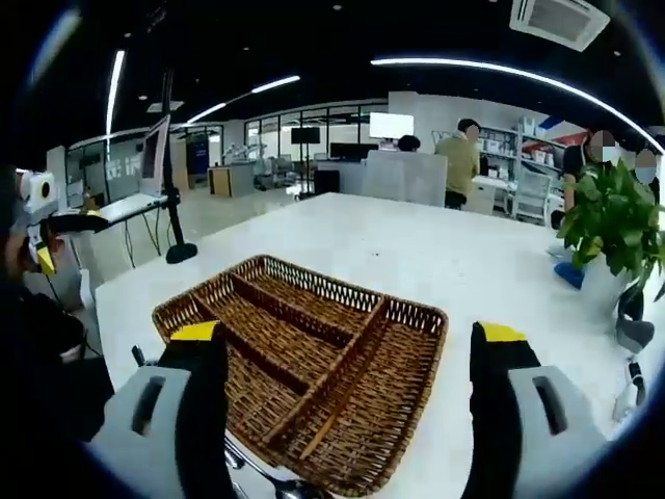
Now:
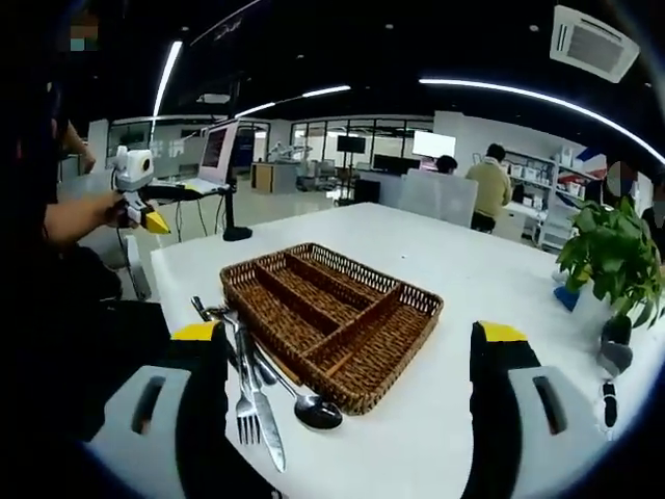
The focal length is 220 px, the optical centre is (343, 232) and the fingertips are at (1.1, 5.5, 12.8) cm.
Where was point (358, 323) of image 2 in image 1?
[338, 370]
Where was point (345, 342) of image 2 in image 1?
[323, 399]
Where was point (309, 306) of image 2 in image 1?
[262, 356]
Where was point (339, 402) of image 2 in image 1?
[332, 488]
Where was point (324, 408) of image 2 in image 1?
[314, 496]
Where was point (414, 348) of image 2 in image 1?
[425, 396]
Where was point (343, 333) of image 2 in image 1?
[318, 391]
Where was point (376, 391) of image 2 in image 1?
[385, 472]
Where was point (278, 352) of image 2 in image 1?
[236, 428]
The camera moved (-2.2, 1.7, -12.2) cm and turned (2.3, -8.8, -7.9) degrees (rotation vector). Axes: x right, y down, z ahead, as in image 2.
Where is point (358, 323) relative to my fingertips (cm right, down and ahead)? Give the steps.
Same point in image 1: (338, 370)
Lens distortion: too large to triangulate
Depth ≈ 31.3 cm
Right of the camera ≈ 2.4 cm
Down from the camera ≈ 13.9 cm
From the fingertips = (right, down, depth) − fingertips = (2.4, 13.9, 31.3) − (1.1, 5.5, 12.8) = (1.3, 8.4, 18.5) cm
Between the fingers? no
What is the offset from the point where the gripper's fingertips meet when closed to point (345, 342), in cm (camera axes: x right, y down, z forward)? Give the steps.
Same point in image 1: (323, 399)
Lens distortion: too large to triangulate
Depth ≈ 29.9 cm
Right of the camera ≈ 0.3 cm
Down from the camera ≈ 16.4 cm
From the fingertips = (right, down, depth) − fingertips = (0.3, 16.4, 29.9) − (1.1, 5.5, 12.8) = (-0.8, 10.9, 17.1) cm
Between the fingers? no
